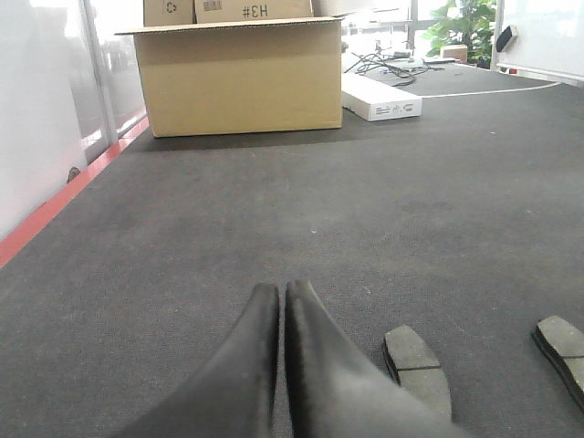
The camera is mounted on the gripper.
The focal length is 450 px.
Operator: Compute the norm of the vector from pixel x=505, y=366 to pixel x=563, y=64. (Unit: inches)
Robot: Approximately 57.8 inches
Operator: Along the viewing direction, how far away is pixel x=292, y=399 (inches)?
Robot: Approximately 3.4 inches
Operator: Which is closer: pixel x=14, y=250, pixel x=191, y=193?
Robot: Pixel x=14, y=250
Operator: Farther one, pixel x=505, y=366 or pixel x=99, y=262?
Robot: Pixel x=99, y=262
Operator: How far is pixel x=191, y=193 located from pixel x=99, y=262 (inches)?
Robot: Approximately 8.8 inches
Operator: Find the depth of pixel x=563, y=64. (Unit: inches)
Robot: Approximately 58.1 inches
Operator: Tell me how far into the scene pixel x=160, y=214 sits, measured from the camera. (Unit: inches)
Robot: Approximately 25.8 inches
